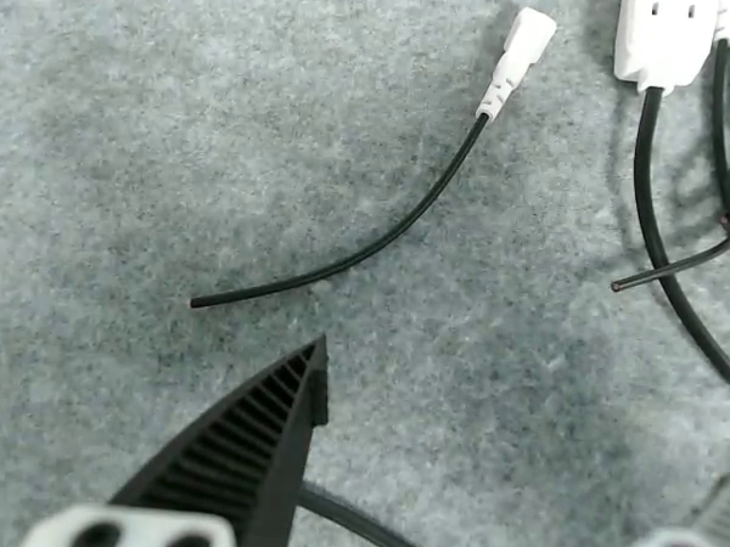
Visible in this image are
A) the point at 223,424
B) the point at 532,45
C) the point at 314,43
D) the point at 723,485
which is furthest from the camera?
the point at 314,43

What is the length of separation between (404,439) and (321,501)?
1.24 inches

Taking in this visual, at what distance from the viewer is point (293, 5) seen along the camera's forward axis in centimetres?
22.2

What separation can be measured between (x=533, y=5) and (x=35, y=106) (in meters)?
0.198

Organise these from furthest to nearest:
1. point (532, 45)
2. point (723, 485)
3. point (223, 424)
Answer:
1. point (532, 45)
2. point (723, 485)
3. point (223, 424)

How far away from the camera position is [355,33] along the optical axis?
0.217m

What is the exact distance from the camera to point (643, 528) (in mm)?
165

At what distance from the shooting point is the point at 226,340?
0.601ft

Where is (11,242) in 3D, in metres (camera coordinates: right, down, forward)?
(-0.126, -0.011, 0.195)

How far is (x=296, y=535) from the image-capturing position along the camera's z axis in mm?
166

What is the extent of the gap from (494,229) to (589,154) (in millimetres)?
46

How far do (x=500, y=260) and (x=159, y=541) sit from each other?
0.146m

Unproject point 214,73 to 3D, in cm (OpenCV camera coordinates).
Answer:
(-5.8, -7.7, 21.3)

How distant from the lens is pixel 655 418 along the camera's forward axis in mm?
174

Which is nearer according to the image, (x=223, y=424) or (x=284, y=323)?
(x=223, y=424)

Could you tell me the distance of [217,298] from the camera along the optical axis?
184mm

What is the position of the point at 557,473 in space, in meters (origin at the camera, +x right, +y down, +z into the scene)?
(0.059, 0.061, 0.170)

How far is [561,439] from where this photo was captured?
17.2cm

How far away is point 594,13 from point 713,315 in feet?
0.408

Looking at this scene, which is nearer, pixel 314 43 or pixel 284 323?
pixel 284 323

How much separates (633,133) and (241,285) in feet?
0.499

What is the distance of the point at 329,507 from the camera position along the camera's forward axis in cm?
16.7
